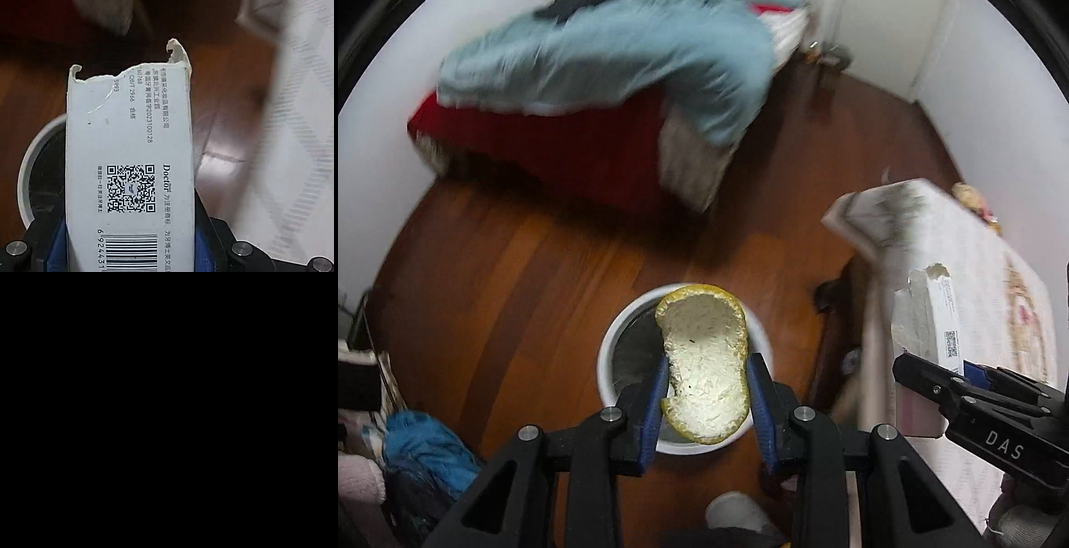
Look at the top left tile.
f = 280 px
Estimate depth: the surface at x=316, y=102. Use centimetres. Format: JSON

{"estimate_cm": 21.9}

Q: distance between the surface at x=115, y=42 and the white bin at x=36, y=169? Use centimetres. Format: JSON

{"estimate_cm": 51.3}

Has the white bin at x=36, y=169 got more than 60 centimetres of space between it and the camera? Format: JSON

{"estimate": false}

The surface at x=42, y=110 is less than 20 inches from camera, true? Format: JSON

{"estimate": false}

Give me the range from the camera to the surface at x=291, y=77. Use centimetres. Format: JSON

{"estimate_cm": 23.2}

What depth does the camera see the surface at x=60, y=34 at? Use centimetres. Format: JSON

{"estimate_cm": 72.0}

